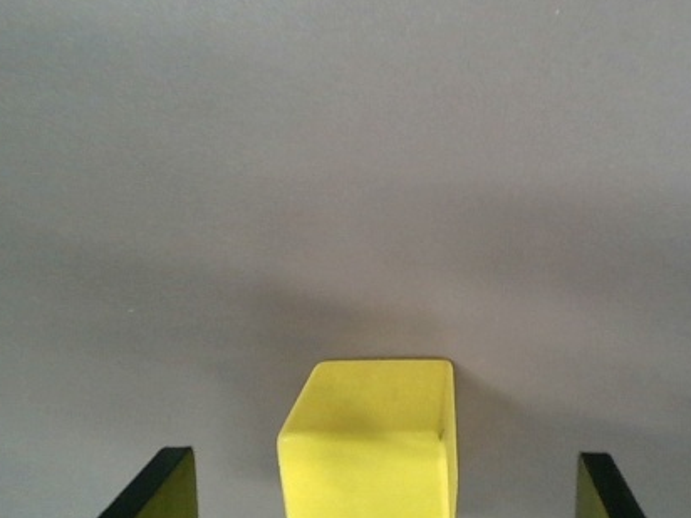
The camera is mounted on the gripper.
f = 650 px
In gripper coordinates, the offset from the fingertips to the block is 0.8 cm left, 1.0 cm down and 2.1 cm forward.
